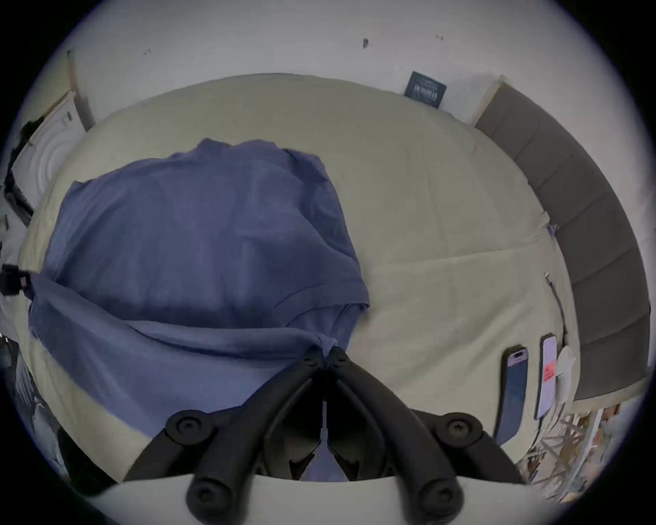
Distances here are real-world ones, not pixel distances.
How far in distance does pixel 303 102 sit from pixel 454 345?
51.5 centimetres

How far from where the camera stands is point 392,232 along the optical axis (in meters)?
0.21

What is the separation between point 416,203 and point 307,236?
0.16m

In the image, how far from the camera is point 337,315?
0.16 meters

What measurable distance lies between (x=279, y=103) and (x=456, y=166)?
1.295 ft

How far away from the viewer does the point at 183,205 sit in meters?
0.17

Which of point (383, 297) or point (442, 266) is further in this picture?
point (442, 266)

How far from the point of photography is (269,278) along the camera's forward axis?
0.16 m

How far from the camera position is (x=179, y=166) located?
183 mm

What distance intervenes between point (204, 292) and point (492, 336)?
321 millimetres

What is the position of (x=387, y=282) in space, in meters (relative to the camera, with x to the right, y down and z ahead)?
(0.057, 0.019, 0.182)

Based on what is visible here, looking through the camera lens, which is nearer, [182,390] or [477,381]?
[182,390]

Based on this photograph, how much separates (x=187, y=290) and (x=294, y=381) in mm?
137

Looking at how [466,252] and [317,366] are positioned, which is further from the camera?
[466,252]

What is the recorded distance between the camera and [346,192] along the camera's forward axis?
8.66 inches

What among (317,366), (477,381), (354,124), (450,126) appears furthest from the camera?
(450,126)

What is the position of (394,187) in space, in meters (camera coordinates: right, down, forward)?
(0.089, -0.100, 0.238)

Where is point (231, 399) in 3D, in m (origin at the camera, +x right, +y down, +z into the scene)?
(-0.077, 0.109, 0.118)

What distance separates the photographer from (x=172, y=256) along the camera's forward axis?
0.495 feet

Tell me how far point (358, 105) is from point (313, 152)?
0.926ft

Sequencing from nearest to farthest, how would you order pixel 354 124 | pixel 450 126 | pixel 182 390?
pixel 182 390 → pixel 354 124 → pixel 450 126

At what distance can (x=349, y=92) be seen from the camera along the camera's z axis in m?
0.43

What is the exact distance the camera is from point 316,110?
320mm
